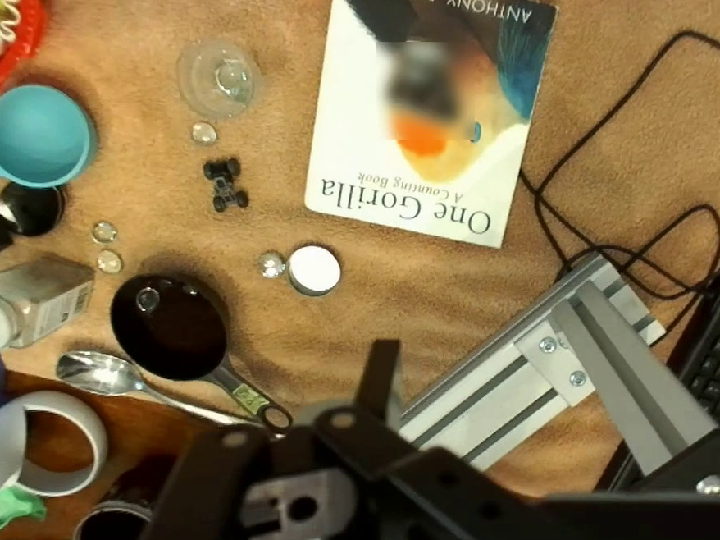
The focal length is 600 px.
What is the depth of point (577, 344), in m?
0.41
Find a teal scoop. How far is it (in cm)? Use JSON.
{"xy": [40, 135], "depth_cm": 45.4}
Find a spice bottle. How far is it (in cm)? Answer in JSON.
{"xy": [49, 303], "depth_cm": 43.4}
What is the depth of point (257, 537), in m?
0.10
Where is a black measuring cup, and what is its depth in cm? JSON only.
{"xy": [170, 331], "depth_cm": 50.8}
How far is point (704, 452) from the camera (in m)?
0.27
